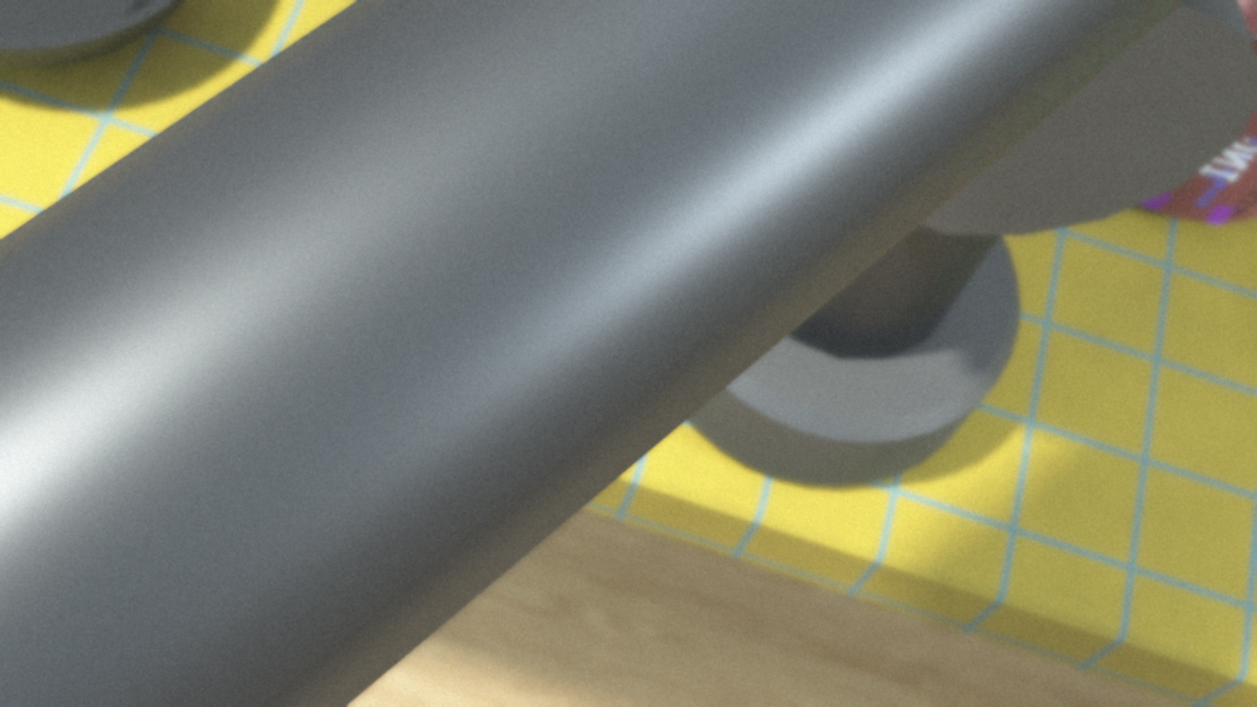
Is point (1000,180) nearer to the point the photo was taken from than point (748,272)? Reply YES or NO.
NO.
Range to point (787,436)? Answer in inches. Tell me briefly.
The photo places point (787,436) at a depth of 15.2 inches.
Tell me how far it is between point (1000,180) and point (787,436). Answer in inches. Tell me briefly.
distance from point (1000,180) to point (787,436) is roughly 4.1 inches
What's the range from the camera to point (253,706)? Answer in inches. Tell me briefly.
The camera's distance to point (253,706) comes out to 5.3 inches.
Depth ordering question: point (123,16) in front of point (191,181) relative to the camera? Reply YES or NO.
NO.
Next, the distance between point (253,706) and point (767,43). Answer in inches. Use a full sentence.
A straight line from point (253,706) to point (767,43) would be 2.9 inches long.
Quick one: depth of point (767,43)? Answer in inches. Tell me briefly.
The distance between the lens and point (767,43) is 5.9 inches.
